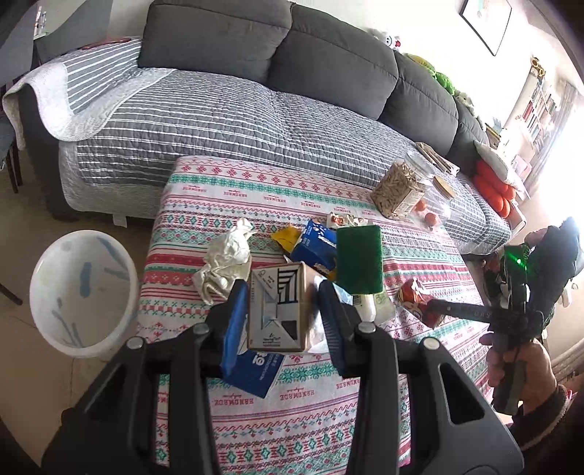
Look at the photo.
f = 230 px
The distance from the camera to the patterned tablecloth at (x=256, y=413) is 17.6 cm.
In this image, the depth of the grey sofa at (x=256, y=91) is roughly 64.3 cm.
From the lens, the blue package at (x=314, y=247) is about 29.3 cm away.
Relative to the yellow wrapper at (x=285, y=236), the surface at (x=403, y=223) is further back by 16.8 cm.
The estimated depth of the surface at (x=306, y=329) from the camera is 10.0 cm.
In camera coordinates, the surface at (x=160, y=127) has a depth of 37.5 cm.
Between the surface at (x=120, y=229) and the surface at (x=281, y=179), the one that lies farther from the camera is the surface at (x=120, y=229).
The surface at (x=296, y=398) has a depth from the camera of 19.9 cm.
